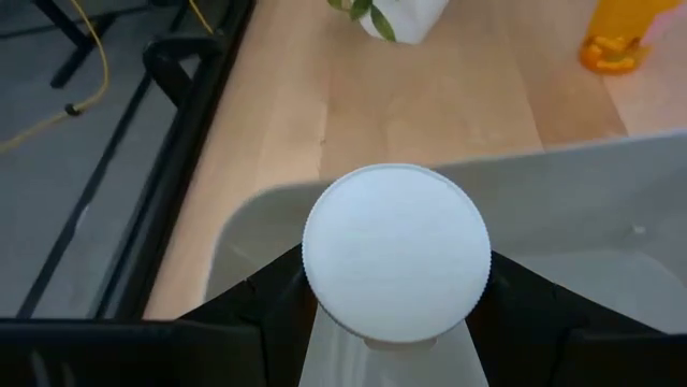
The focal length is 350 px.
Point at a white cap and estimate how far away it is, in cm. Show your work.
Pixel: (397, 251)
Opposite edges: (303, 253), (490, 253)
Span in pixels = 490 − 303 = 187 px
Physical span ≈ 4.4 cm
Depth = focal length × physical span ÷ span in pixels = 350 × 4.4 ÷ 187 = 8.2 cm
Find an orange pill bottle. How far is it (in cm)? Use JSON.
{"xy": [630, 22], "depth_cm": 19.8}
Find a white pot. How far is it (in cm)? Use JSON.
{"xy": [411, 15], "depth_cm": 25.0}
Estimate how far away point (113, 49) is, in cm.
209.0
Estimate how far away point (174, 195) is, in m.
0.235
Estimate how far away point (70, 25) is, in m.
2.108
